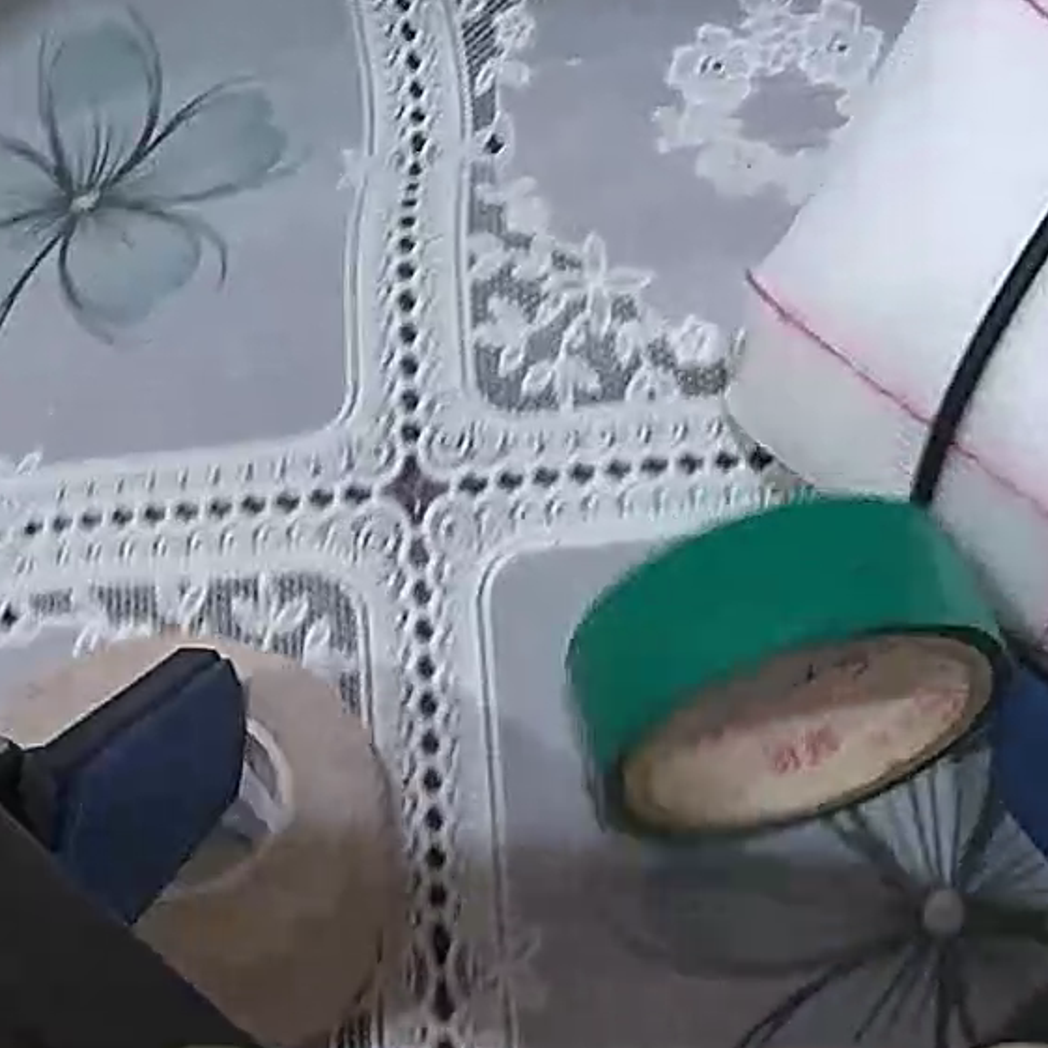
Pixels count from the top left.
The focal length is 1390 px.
Operator: A guess about which side of the green tape roll near (793,660) the beige tape roll near (273,963) is on turned out correct. Which side was guessed, right or left?
(A) left
(B) right
Robot: A
Operator: For someone facing the lens head-on, which arm, left or right, would have to reach across their body to touch the beige tape roll near (273,963)?
(A) left
(B) right
Robot: A
